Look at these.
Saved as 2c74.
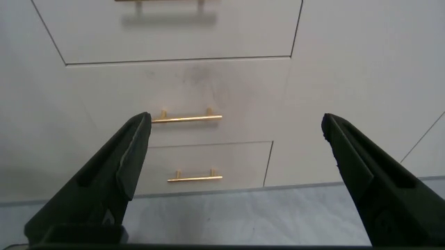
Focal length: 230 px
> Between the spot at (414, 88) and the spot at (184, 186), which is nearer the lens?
the spot at (414, 88)
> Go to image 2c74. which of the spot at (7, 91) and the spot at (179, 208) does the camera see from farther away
the spot at (179, 208)
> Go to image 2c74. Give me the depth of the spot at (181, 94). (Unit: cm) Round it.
42 centimeters
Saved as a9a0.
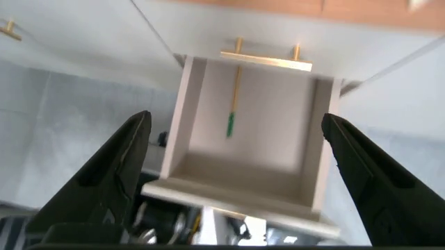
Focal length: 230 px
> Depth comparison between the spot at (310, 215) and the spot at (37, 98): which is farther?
the spot at (37, 98)
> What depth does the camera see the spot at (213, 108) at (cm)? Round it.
66 centimeters
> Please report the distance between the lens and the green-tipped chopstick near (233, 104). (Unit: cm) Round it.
65 centimeters
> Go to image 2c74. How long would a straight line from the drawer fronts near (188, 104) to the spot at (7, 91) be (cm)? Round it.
32 centimeters
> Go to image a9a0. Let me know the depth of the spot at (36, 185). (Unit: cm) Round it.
110 centimeters
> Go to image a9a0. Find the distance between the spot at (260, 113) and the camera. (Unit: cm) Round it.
65 centimeters
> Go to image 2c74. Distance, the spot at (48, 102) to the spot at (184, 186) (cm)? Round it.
38 centimeters
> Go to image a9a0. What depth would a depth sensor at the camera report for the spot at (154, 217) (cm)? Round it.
84 centimeters
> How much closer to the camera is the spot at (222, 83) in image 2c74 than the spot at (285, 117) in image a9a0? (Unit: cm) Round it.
23 centimeters
